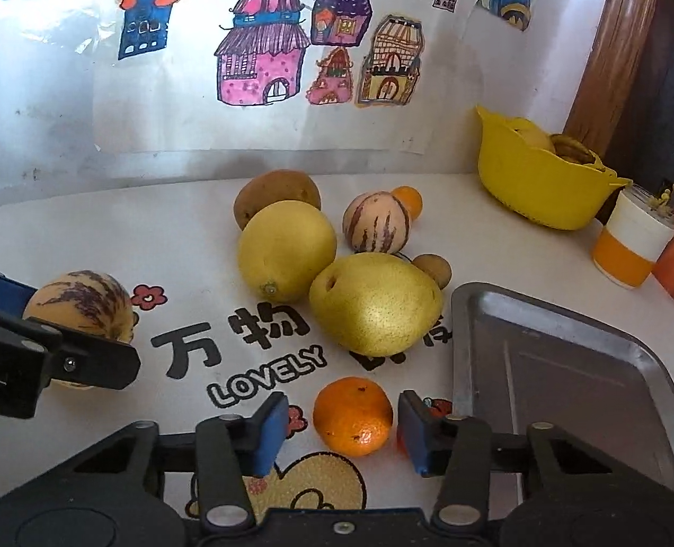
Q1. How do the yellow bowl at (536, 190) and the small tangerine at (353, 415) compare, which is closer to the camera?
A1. The small tangerine

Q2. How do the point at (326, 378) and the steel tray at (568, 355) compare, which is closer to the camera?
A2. The point at (326, 378)

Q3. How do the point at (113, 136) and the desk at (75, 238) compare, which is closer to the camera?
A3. The desk at (75, 238)

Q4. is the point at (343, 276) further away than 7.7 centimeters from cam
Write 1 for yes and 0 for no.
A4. 1

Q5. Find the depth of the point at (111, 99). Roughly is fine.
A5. 23 centimeters

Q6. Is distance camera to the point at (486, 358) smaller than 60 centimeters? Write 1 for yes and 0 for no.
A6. 1

